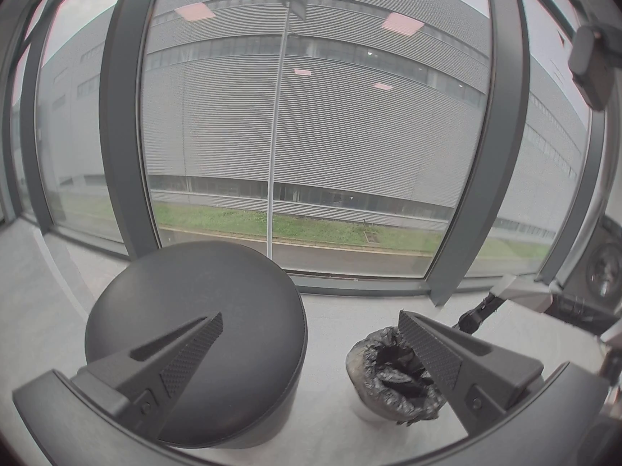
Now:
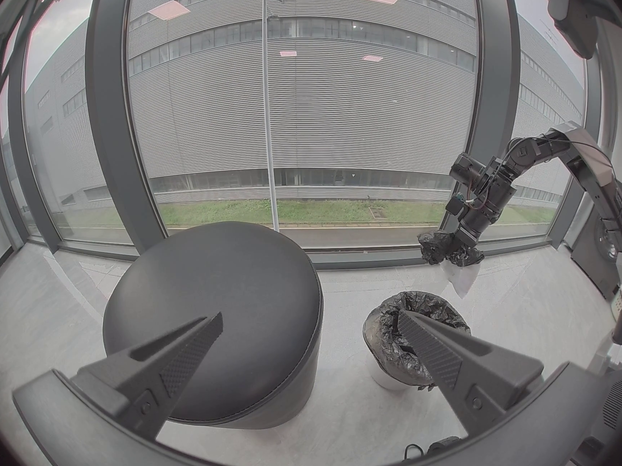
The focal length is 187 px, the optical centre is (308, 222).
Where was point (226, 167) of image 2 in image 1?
[227, 175]
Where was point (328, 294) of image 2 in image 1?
[314, 320]
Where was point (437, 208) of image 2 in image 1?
[431, 237]
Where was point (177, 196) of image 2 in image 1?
[174, 196]
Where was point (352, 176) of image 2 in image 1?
[351, 199]
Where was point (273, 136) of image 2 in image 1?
[278, 150]
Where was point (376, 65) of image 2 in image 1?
[386, 93]
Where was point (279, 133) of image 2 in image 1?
[284, 148]
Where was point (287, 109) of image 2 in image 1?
[295, 126]
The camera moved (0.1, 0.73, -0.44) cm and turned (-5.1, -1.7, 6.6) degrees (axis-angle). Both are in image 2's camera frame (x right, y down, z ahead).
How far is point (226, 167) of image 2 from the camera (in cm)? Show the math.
Match in image 1: (227, 175)
Lens distortion: small
Without the rotation = (227, 175) rotated by (5.1, 1.7, -6.6) degrees = (226, 167)
Shift in x = 226 − 226 = 0 px, too small to triangulate
Estimated depth ≈ 62.4 cm
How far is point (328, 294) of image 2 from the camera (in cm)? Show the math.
Match in image 1: (314, 320)
Lens distortion: too large to triangulate
Estimated depth ≈ 69.3 cm
